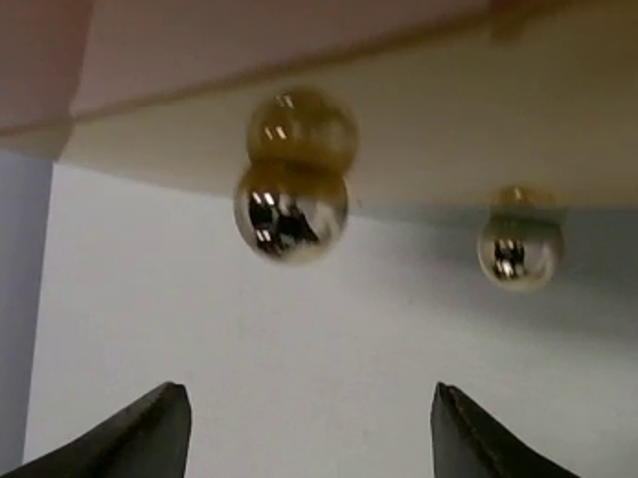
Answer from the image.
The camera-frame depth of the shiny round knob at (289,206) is 138 millimeters.
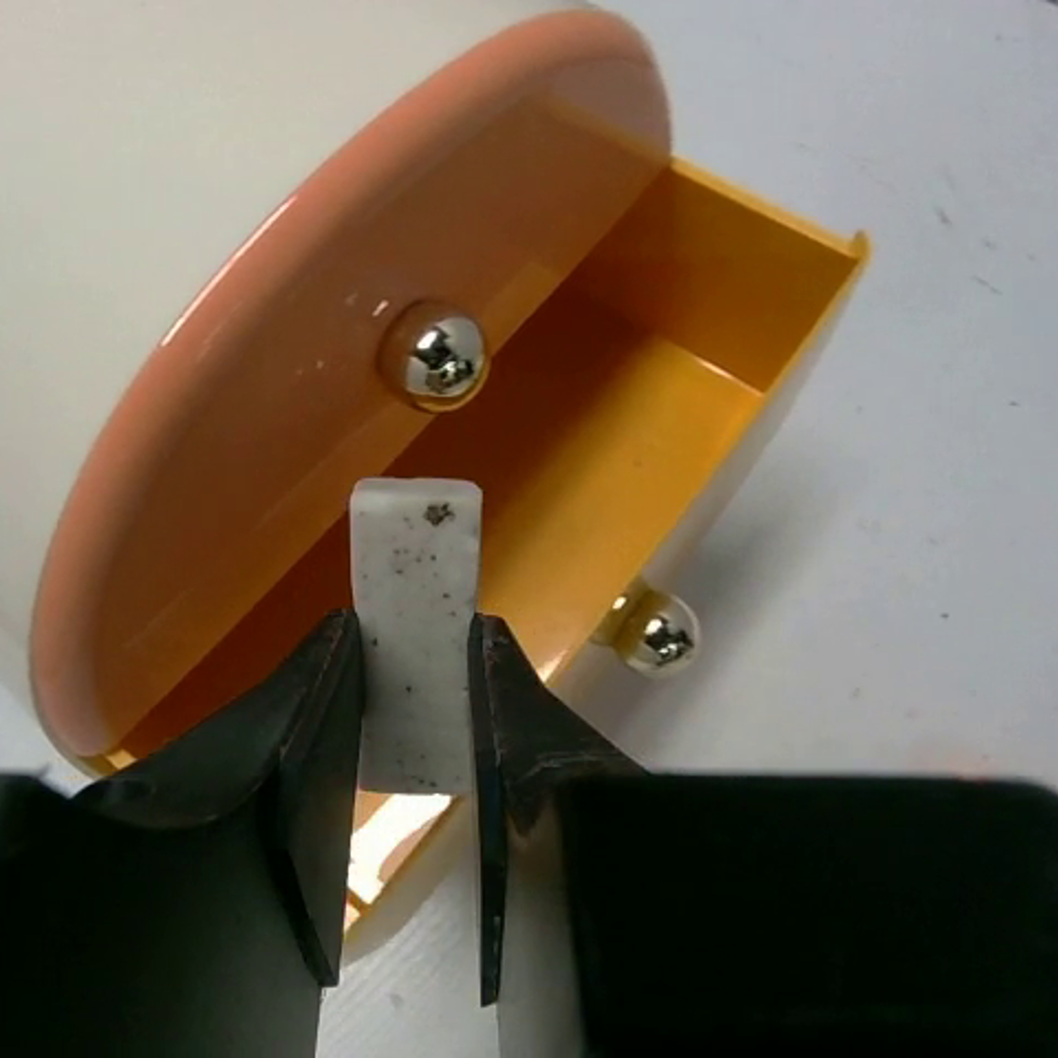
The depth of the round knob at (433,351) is 172 millimeters.
